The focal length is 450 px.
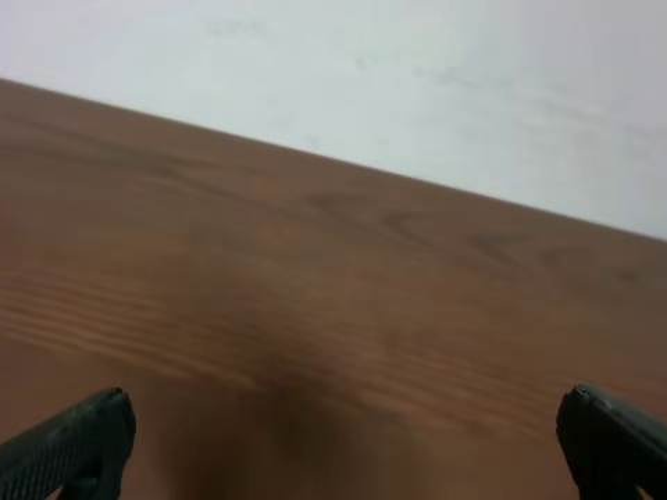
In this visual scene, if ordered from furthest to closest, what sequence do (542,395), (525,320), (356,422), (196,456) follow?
1. (525,320)
2. (542,395)
3. (356,422)
4. (196,456)

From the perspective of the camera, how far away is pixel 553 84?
50.7 cm

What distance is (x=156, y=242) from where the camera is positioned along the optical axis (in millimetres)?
437

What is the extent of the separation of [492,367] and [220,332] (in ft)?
0.808

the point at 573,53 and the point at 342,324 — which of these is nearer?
the point at 342,324

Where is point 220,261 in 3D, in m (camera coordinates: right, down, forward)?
(-0.108, 0.011, 0.436)

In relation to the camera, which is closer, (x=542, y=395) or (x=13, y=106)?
(x=542, y=395)

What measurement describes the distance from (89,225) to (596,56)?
55.6cm

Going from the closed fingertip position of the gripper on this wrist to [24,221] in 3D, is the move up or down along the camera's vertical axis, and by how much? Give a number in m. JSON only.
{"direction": "up", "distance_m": 0.060}

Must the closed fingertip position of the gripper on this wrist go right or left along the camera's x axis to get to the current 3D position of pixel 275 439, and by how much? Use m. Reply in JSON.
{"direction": "left", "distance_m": 0.044}

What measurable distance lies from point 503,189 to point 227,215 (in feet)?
1.212

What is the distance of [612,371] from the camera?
43.5 centimetres

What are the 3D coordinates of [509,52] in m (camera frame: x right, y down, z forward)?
(0.194, -0.219, 0.490)

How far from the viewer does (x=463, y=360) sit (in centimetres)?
41.0

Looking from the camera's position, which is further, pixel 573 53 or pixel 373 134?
pixel 373 134

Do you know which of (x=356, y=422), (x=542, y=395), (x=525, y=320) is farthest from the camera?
(x=525, y=320)

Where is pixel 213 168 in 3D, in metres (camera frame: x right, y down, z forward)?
(-0.141, -0.096, 0.536)

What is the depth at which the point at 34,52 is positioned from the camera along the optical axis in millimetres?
552

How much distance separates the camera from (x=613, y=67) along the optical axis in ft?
1.599

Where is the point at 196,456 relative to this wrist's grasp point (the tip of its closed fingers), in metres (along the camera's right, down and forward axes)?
(-0.095, 0.106, 0.212)

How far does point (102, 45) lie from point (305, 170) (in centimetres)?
27.7

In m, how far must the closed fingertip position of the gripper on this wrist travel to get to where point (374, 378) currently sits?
0.295

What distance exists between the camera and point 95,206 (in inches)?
17.93

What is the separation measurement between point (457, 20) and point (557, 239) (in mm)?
301

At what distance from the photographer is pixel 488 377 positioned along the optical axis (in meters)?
0.402

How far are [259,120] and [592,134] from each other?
0.415 metres

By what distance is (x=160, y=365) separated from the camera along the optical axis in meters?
0.349
